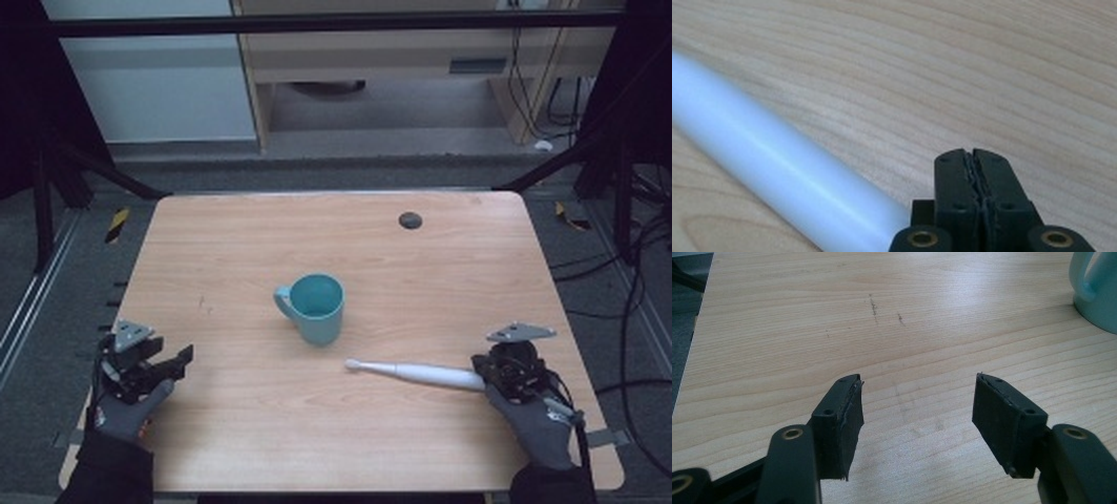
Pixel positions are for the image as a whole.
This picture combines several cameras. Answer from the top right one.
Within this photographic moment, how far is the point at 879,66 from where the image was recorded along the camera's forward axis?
0.156 m

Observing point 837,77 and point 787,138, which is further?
point 837,77

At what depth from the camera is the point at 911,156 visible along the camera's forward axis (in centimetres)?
13.5

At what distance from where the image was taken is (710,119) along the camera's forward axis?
14.2cm

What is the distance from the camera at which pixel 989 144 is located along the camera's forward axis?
0.439 feet

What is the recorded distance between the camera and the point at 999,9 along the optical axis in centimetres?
16.3

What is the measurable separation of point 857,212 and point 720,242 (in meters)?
0.063

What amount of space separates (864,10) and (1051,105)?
0.092 meters

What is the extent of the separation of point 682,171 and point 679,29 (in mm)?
70

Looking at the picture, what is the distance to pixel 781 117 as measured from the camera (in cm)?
15.0

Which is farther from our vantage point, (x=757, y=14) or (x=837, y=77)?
(x=757, y=14)

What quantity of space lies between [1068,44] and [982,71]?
0.129 ft

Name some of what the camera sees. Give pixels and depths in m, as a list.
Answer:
- wand [762, 156]: 0.131 m

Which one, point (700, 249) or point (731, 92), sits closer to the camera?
point (700, 249)

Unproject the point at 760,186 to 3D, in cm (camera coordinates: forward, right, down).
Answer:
(13.0, -4.5, 2.1)

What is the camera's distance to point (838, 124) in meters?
0.145

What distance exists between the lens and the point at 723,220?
0.133 meters

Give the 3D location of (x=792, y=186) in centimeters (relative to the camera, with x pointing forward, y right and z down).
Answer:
(12.4, -3.3, 2.0)
